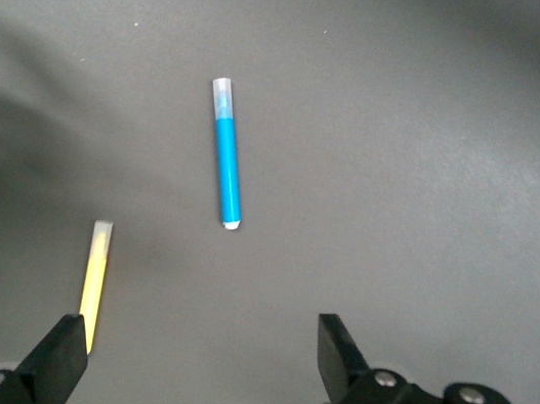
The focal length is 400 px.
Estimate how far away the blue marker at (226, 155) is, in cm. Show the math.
Real size ≈ 13.4 cm
Edges: (221, 78), (231, 229)
Size in pixels = √((231 − 221)² + (229 − 78)²) = 151 px
Depth = focal length × real size / size in pixels = 400 × 13.4 / 151 = 35.5 cm
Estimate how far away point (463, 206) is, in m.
0.356
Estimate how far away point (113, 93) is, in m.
0.358
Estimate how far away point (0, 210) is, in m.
0.373
